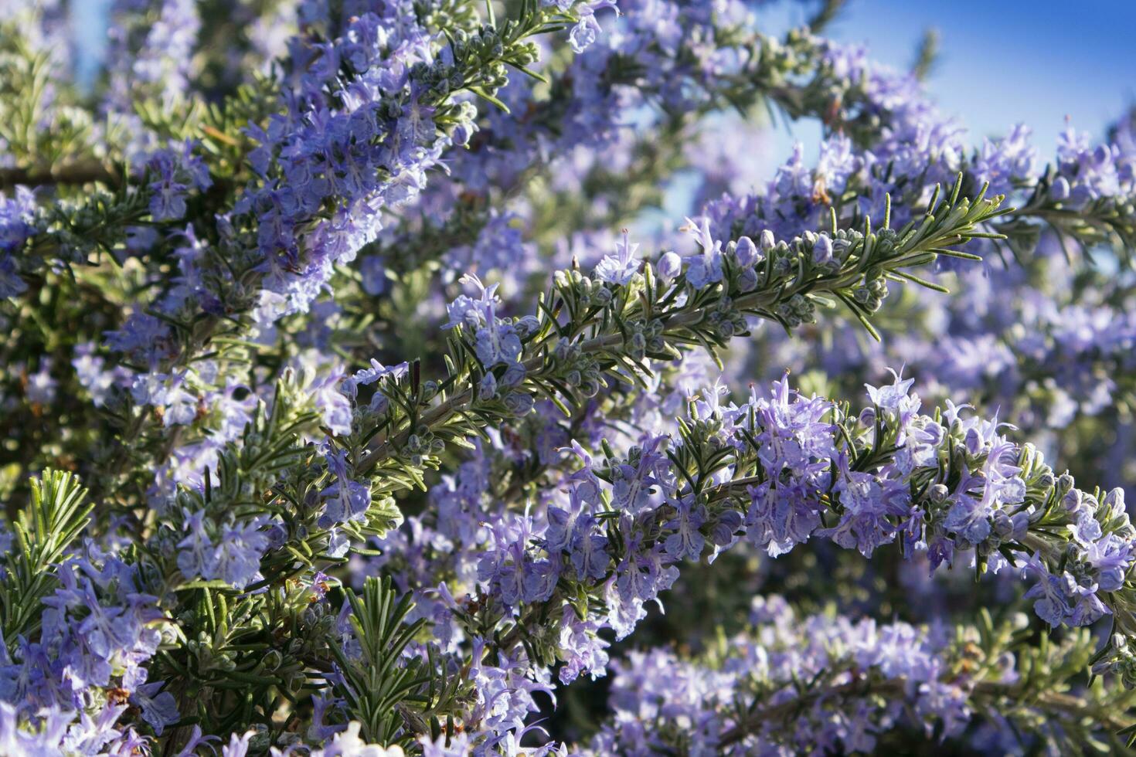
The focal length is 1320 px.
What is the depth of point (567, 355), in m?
0.327
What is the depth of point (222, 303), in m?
0.390
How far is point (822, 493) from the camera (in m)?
0.325
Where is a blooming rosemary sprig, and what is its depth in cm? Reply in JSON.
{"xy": [651, 321], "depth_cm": 33.2}
